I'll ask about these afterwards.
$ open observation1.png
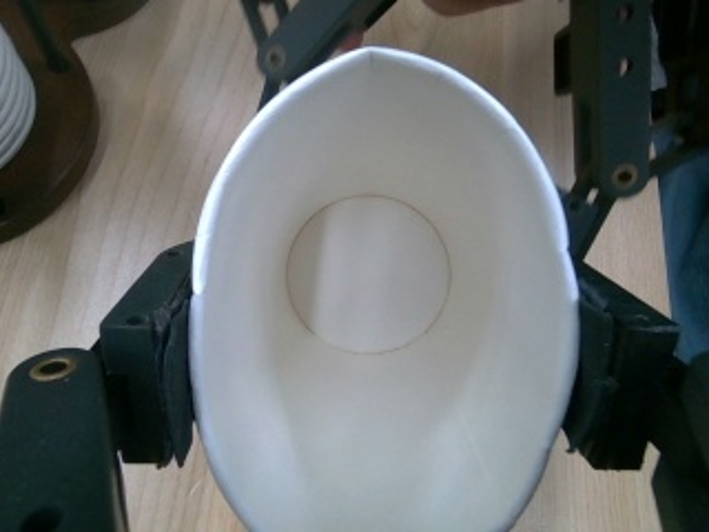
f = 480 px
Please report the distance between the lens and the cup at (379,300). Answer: Close to 12.5cm.
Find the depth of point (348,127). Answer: It's roughly 8.6cm from the lens.
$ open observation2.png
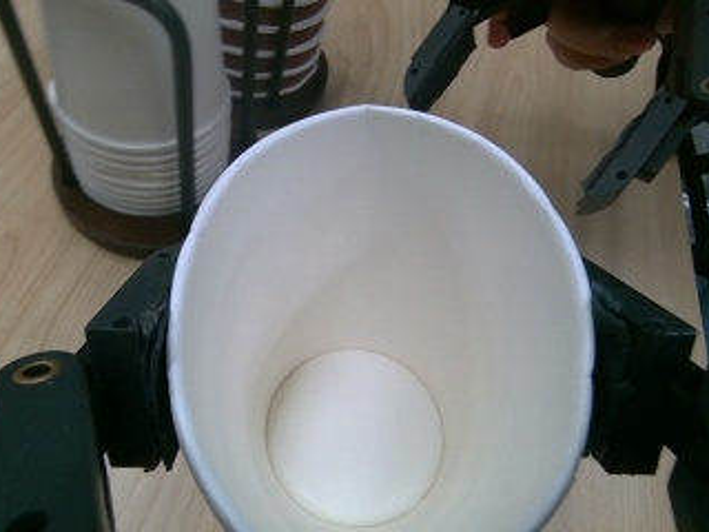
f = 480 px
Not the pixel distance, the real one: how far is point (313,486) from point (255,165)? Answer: The distance is about 7.7cm.
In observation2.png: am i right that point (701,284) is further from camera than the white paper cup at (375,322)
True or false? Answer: true
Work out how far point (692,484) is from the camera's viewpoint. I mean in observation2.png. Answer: The camera is 6.8cm from point (692,484).
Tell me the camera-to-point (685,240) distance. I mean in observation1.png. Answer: It's about 25.2cm away.
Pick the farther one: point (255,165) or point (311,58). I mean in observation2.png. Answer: Point (311,58) lies farther out.
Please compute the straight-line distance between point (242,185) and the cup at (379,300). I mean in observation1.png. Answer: Looks like 5.9cm.
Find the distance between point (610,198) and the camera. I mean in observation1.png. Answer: It's about 11.0cm away.
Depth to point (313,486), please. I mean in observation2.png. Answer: I'd say 11.2cm.
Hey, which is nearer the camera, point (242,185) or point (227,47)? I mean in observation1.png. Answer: The nearer one is point (242,185).
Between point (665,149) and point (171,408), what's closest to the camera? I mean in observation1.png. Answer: Should be point (171,408).
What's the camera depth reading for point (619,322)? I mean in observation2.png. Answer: Looks like 7.5cm.
